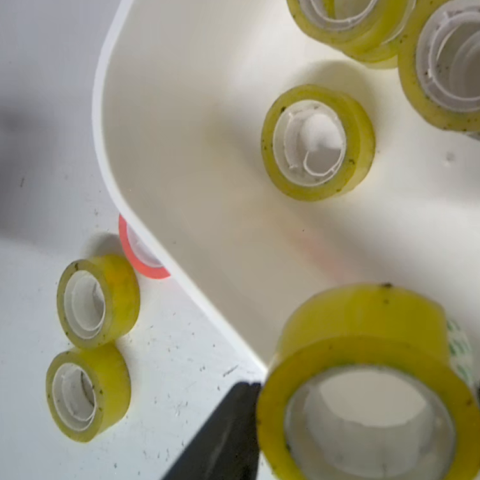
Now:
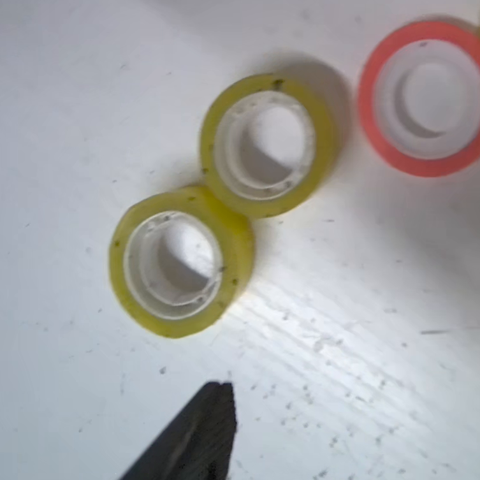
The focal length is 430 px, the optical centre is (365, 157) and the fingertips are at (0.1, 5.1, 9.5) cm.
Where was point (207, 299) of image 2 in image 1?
[95, 409]
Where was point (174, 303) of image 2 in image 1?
[87, 419]
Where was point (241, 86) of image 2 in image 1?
[63, 276]
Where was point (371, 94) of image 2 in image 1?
[127, 245]
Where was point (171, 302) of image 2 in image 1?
[85, 419]
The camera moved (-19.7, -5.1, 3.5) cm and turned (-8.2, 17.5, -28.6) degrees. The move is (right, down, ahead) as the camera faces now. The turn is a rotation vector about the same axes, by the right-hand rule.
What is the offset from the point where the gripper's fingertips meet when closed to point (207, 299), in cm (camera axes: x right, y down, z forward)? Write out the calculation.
In image 1: (95, 409)
Lens distortion: small
With the camera's turn undone = (95, 409) rotated by (8.2, -17.5, 28.6) degrees = (-223, 168)
Parallax in x = -223 − 207 = -430 px
Pixels from centre = -223 − 365 = -588 px
Depth = (focal length × move right − pixels from centre × move ahead) ÷ parallax = (430 × (-19.7) − (-588) × 3.5) ÷ (-430) = (-8471 − (-2058)) ÷ (-430) = -6413 ÷ (-430) = 14.9 cm
Right of the camera ≈ -5.5 cm
Down from the camera ≈ 4.6 cm
Offset = (right, down, depth) − fingertips = (-5.5, 4.6, 14.9) − (0.1, 5.1, 9.5) = (-5.6, -0.5, 5.4) cm
If I closed now, would that point be between the fingertips? no
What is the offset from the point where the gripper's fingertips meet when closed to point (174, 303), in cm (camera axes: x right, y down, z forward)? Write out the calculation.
In image 1: (87, 419)
Lens distortion: small
With the camera's turn undone = (87, 419) rotated by (8.2, -17.5, 28.6) degrees = (-241, 174)
Parallax in x = -241 − 174 = -415 px
Pixels from centre = -241 − 365 = -606 px
Depth = (focal length × move right − pixels from centre × move ahead) ÷ parallax = (430 × (-19.7) − (-606) × 3.5) ÷ (-415) = (-8471 − (-2121)) ÷ (-415) = -6350 ÷ (-415) = 15.3 cm
Right of the camera ≈ -6.8 cm
Down from the camera ≈ 4.9 cm
Offset = (right, down, depth) − fingertips = (-6.8, 4.9, 15.3) − (0.1, 5.1, 9.5) = (-6.9, -0.2, 5.8) cm
If I closed now, would that point be between the fingertips? no
